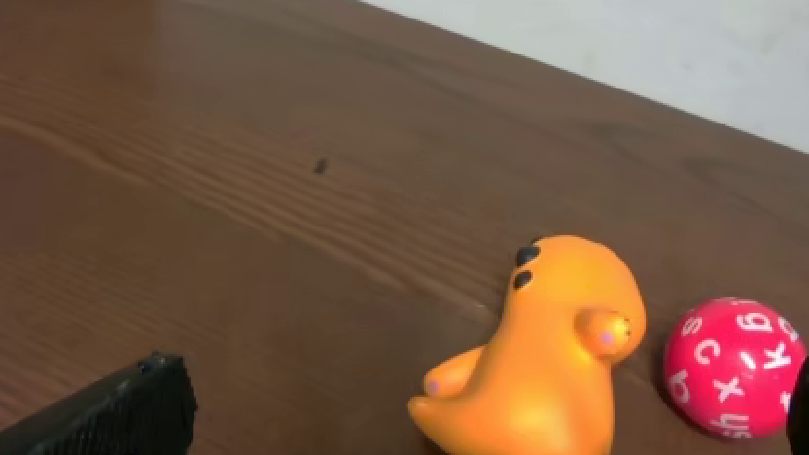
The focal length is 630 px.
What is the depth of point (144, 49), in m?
0.48
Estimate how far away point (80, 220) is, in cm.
32.8
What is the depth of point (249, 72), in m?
0.49
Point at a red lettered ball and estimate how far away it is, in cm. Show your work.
Pixel: (738, 352)
Opposite edges: (711, 430), (752, 302)
Size in pixels = √((752 − 711)² + (430 − 302)²) = 134 px
True size ≈ 6.2 cm
Depth = focal length × true size / size in pixels = 630 × 6.2 / 134 = 29.1 cm
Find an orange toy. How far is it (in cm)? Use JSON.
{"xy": [518, 407], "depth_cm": 22.1}
